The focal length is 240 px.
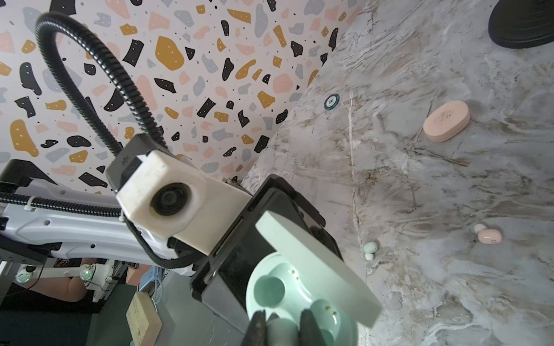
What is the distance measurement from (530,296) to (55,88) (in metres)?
0.83

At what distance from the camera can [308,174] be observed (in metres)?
0.53

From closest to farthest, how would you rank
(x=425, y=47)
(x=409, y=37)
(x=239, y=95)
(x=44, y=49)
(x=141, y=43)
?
(x=44, y=49) < (x=425, y=47) < (x=409, y=37) < (x=141, y=43) < (x=239, y=95)

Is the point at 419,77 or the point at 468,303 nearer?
the point at 468,303

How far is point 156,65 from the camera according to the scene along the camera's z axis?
22.66 inches

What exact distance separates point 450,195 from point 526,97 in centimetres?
14.9

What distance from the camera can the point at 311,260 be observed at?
0.08m

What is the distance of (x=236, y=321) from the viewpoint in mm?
131

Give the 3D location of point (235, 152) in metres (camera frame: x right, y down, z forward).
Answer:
(-0.125, -0.058, 0.746)

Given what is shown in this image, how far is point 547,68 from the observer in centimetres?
30.5

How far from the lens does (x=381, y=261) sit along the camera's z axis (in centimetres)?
35.0

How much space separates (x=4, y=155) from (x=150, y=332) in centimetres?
53.7

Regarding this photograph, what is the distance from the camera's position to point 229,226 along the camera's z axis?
17.9 centimetres

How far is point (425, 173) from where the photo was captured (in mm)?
358

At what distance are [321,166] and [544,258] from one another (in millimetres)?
346

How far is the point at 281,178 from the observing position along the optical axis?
180mm

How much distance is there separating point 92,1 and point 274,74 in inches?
15.92

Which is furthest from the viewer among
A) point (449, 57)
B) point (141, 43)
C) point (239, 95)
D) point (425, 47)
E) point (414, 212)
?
point (239, 95)

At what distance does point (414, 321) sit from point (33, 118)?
0.78 meters

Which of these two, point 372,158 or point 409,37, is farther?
point 409,37

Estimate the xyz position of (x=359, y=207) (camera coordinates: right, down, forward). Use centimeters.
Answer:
(14.4, 5.7, 41.3)

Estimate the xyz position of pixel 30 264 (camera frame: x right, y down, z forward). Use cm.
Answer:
(-29.8, 10.4, 29.5)

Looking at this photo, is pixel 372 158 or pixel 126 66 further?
pixel 126 66
